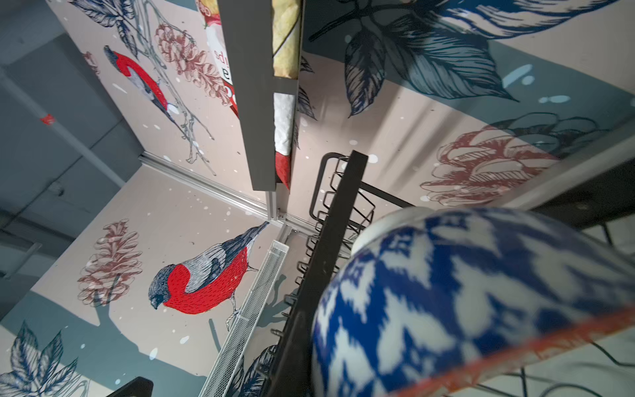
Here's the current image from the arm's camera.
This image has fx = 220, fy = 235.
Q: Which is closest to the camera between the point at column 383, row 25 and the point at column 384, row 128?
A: the point at column 383, row 25
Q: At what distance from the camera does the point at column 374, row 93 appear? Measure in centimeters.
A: 34.8 centimeters
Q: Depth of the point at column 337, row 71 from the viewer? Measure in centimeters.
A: 34.4 centimeters
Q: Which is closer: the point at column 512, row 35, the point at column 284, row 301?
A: the point at column 512, row 35
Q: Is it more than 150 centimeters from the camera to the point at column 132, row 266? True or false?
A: false
